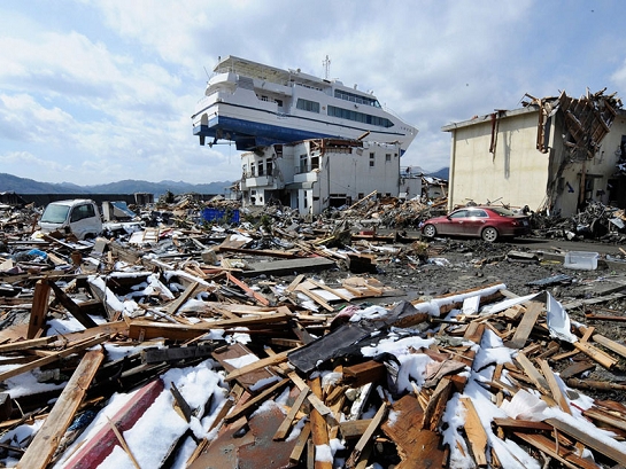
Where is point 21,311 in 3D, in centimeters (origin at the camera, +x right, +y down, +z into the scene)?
(-446, 118, 525)

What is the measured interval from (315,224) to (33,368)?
1789 cm

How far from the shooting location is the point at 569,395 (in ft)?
10.2

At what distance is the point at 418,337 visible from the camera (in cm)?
397

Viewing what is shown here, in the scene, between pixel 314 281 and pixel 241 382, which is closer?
pixel 241 382

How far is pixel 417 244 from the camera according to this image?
11134mm

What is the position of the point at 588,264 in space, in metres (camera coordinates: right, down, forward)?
(7.42, 0.80, 8.57)

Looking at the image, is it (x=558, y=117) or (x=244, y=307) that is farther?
(x=558, y=117)

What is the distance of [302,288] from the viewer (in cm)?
688

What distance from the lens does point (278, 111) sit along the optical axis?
135 feet

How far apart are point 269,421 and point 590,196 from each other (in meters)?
22.5

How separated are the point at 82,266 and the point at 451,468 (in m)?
9.10

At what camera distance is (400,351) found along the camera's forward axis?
342 centimetres

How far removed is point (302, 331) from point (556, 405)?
2660 millimetres

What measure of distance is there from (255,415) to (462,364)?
6.69ft

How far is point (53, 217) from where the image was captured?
12.9 meters

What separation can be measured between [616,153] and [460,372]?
22.6 metres

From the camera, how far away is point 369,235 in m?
14.2

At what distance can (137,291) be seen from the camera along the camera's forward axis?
6.29 metres

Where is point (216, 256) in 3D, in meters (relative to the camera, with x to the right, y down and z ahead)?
(-2.79, 0.63, 9.73)

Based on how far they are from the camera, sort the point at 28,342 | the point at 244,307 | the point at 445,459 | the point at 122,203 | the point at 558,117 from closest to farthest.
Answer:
the point at 445,459, the point at 28,342, the point at 244,307, the point at 558,117, the point at 122,203

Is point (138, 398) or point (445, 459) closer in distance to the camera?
point (445, 459)

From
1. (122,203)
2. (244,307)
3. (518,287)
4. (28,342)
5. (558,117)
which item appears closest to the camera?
(28,342)
